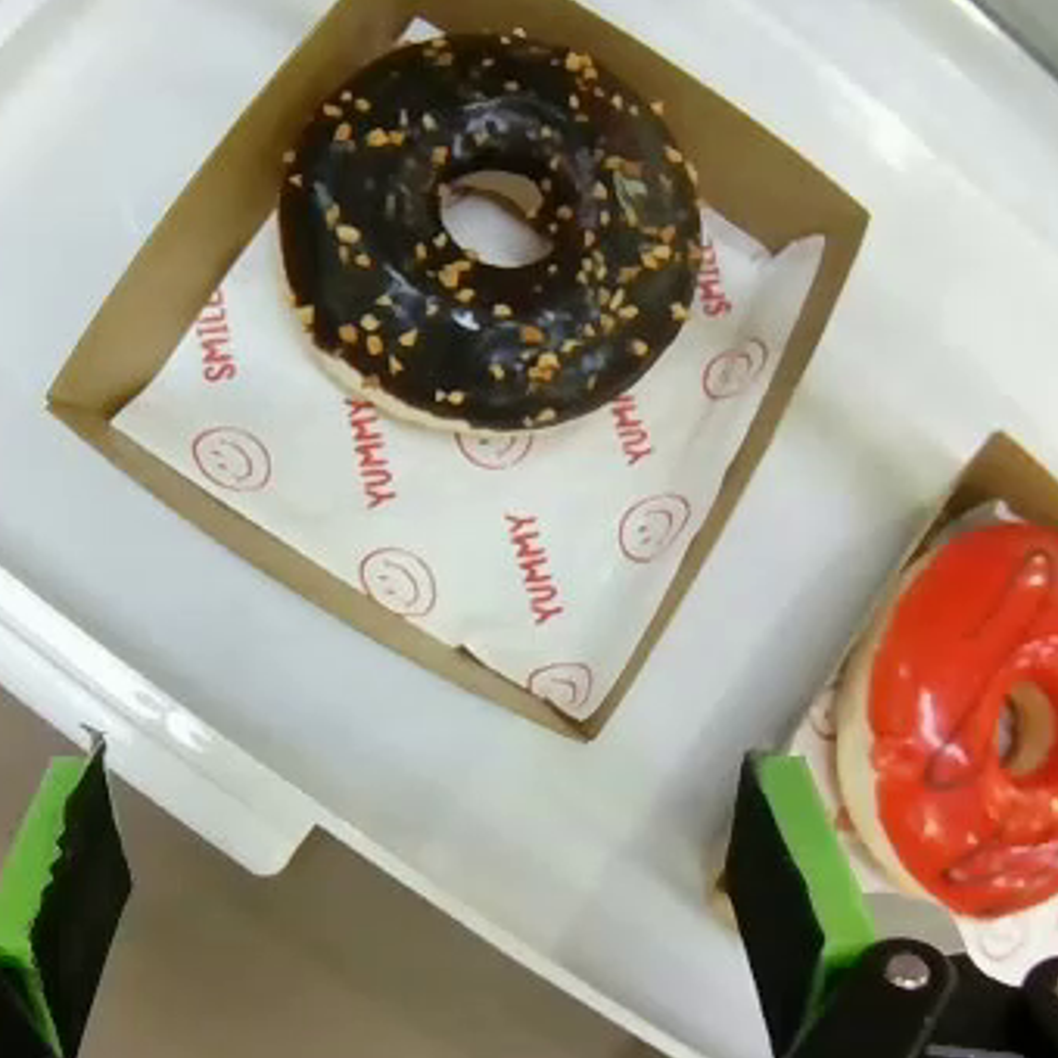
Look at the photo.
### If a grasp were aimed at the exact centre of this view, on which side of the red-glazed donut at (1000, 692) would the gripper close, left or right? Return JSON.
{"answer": "left"}

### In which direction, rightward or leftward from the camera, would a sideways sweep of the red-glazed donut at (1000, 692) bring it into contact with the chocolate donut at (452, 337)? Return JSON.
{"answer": "leftward"}

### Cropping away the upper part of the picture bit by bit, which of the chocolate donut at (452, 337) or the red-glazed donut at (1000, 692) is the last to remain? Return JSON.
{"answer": "the red-glazed donut"}

